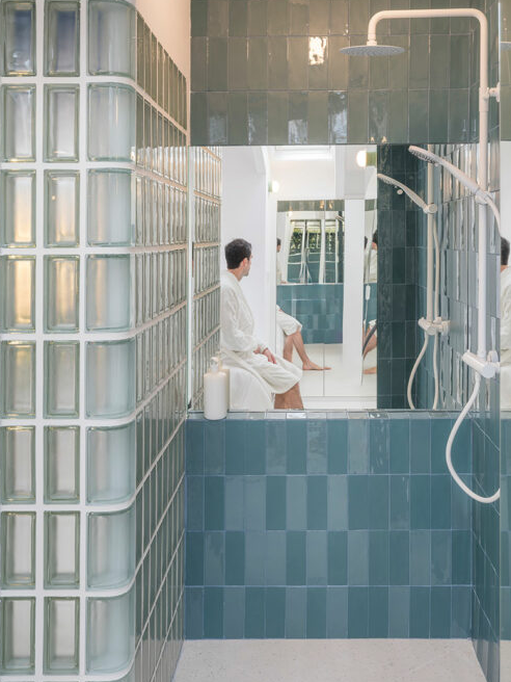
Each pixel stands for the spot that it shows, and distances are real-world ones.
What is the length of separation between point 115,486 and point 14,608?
14.8 inches

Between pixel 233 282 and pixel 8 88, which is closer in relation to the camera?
pixel 8 88

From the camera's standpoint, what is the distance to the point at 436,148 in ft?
10.3

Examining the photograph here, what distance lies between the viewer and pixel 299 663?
10.1 ft

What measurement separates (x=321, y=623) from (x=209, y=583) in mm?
437

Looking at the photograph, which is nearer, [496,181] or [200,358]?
[496,181]

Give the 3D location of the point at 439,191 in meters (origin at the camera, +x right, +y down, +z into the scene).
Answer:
(0.67, -0.54, 3.11)

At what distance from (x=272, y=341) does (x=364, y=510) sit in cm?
70

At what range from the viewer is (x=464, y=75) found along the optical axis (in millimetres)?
3092

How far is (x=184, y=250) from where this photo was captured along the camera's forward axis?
297 centimetres

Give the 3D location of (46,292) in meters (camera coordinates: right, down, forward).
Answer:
(-0.50, -0.12, 2.12)

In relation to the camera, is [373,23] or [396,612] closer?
[373,23]

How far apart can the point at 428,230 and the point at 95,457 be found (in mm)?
1587

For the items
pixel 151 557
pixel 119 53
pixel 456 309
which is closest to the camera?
pixel 119 53

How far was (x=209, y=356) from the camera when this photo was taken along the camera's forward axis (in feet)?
10.6

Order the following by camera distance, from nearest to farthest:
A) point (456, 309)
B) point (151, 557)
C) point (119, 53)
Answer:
point (119, 53), point (151, 557), point (456, 309)

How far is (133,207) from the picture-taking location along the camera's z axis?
2127mm

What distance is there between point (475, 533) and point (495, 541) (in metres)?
0.45

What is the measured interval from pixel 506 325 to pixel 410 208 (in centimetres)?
154

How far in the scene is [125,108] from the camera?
6.87 feet

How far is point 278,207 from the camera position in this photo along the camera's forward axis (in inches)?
127

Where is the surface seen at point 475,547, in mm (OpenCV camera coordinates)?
(790, 739, 3135)

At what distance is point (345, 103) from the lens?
3.13m
